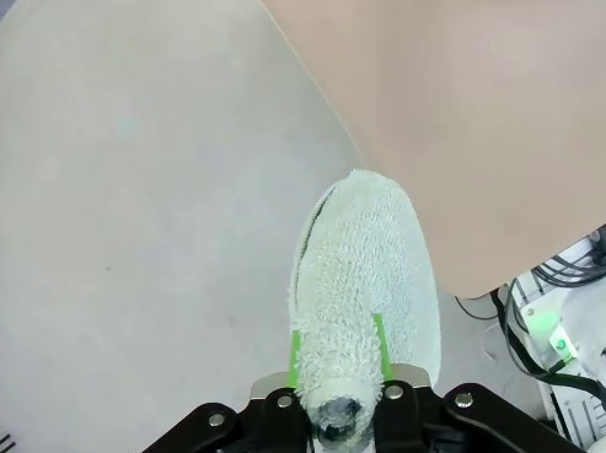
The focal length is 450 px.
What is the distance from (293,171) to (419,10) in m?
1.022

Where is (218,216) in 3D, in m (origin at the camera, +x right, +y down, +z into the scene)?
(-0.302, -0.035, 1.568)

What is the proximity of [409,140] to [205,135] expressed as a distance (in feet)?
3.715

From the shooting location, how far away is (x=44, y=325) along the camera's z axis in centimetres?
195.2

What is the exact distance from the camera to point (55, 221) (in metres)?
1.775

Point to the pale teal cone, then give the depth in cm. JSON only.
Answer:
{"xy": [362, 290], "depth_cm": 14.6}

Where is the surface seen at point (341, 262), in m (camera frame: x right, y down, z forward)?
(0.013, 0.013, 0.156)

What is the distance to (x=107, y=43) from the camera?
1.519m

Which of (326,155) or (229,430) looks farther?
(326,155)

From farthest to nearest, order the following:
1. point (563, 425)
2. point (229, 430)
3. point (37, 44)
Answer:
point (37, 44) > point (563, 425) > point (229, 430)

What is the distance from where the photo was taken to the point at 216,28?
4.612 feet

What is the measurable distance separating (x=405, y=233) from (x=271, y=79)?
132.2 cm

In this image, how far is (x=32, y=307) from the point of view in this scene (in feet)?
6.397

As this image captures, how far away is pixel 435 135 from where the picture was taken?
48.7 centimetres

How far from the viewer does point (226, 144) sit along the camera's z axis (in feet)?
4.905

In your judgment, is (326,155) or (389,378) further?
(326,155)

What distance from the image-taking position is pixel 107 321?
1.820 metres

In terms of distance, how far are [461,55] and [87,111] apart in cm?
157.4
